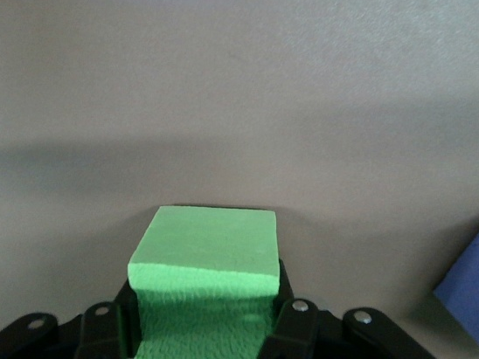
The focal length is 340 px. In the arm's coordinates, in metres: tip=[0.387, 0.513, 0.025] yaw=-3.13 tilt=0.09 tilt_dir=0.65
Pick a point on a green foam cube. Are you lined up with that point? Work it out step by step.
Green foam cube: pixel (205, 290)
Going straight down, the gripper lands at: (210, 273)
Offset right in the image ≈ 0.003 m
Offset up in the image ≈ 0.016 m, ignoring height (the point only appears below the landing spot because of the viewpoint)
Image right, in the arm's axes = (cos(yaw), sin(yaw)) = (cos(-3.13), sin(-3.13)) = (-1.000, -0.012)
Image up, in the arm's axes = (-sin(yaw), cos(yaw)) = (0.012, -1.000)
Move = offset right * image right + offset up * image up = 0.003 * (-1.000, -0.012) + 0.016 * (0.012, -1.000) = (-0.003, -0.016) m
Goal = tip + move = (0.387, 0.513) + (-0.003, -0.016) = (0.384, 0.497) m
Length of the move = sqrt((-0.003)^2 + (-0.016)^2) = 0.016 m
Lined up (within 0.02 m)? 0.016 < 0.02, so yes
